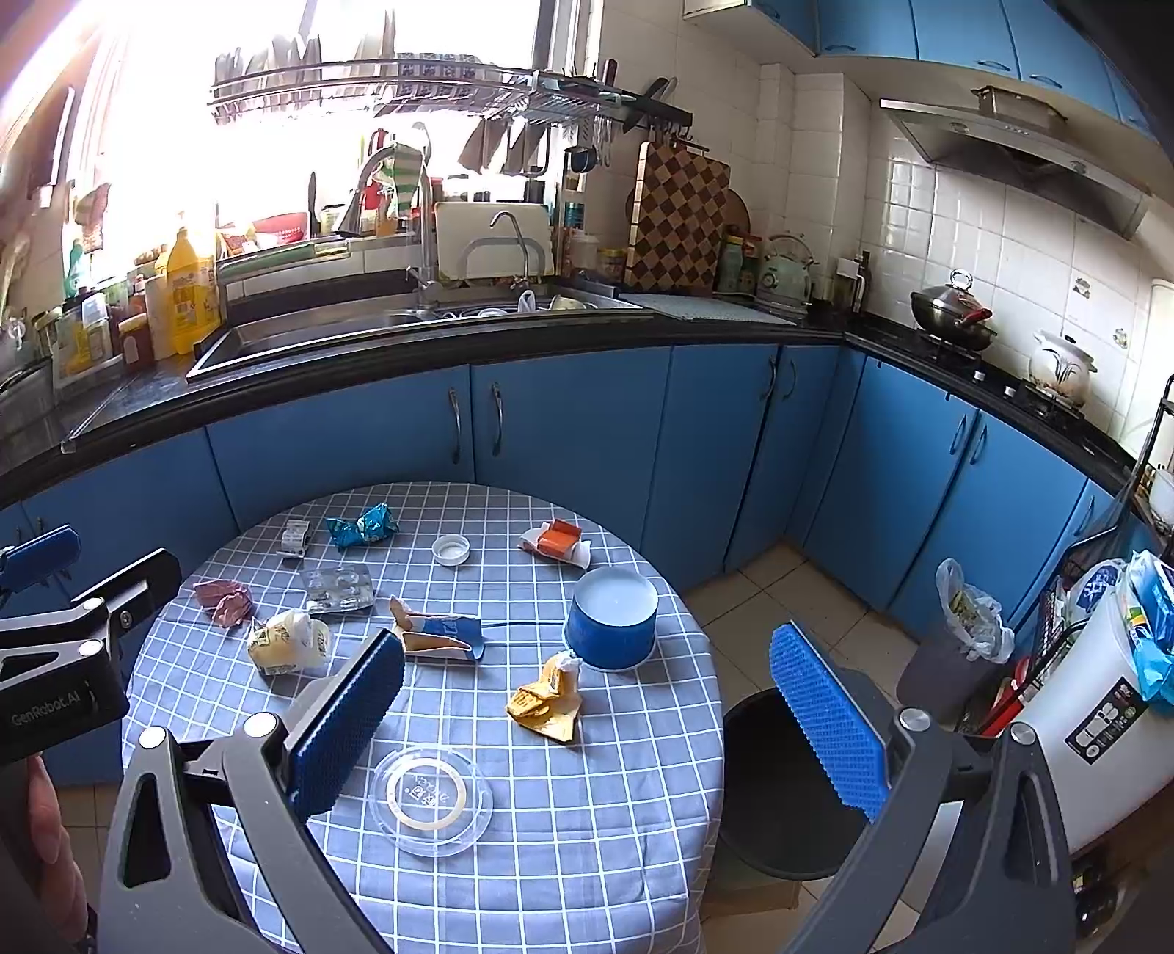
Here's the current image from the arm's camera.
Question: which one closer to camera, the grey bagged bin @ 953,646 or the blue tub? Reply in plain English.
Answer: The blue tub is the nearer one.

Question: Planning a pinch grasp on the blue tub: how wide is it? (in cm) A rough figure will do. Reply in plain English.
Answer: Around 7 centimeters, I'd say.

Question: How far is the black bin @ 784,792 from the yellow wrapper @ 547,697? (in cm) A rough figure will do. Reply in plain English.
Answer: ~42 centimeters

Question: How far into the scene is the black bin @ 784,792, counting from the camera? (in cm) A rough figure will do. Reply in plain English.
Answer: Depth: 48 centimeters.

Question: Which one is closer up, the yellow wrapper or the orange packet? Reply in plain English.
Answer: Looks like the yellow wrapper.

